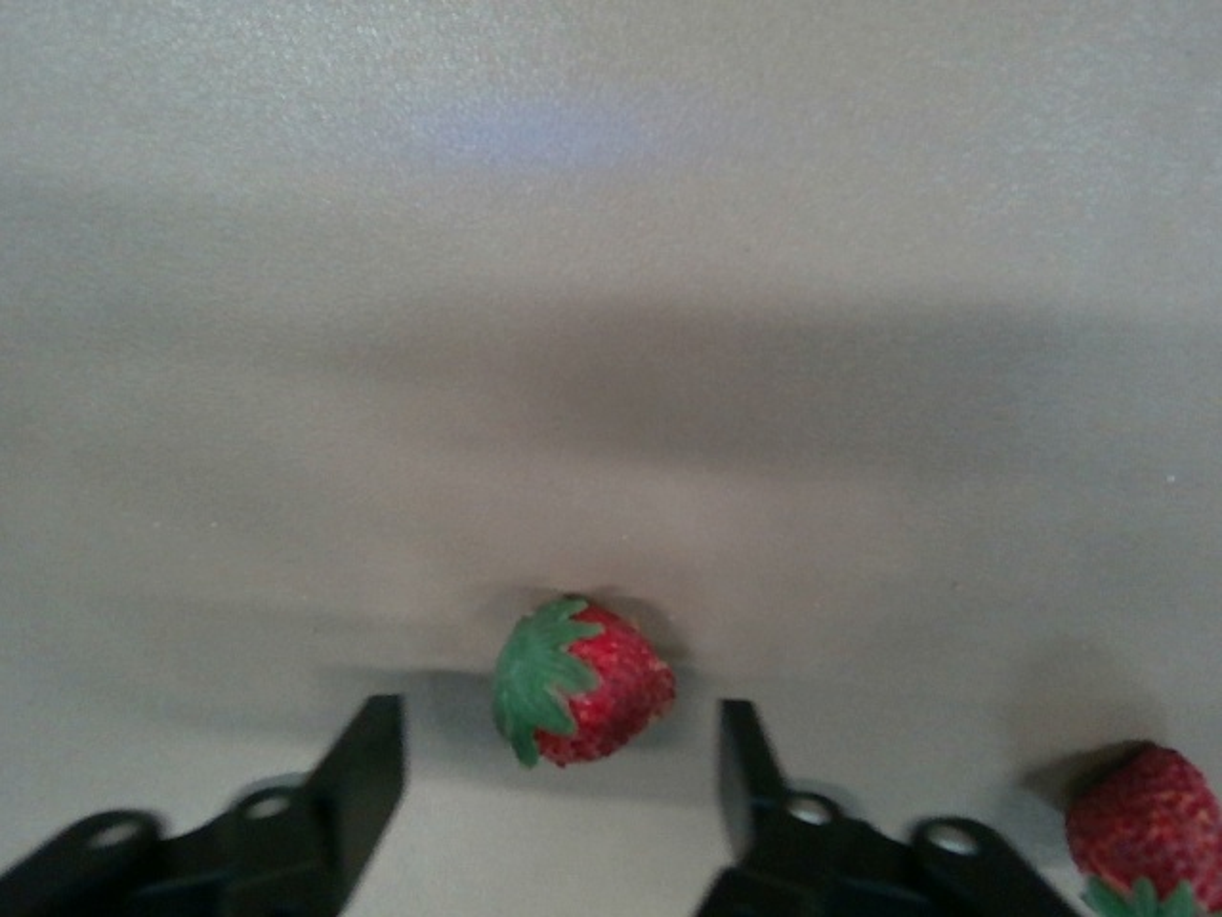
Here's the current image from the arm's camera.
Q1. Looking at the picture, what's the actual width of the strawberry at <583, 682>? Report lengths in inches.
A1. 1.3

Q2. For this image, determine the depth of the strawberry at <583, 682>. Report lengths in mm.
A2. 135

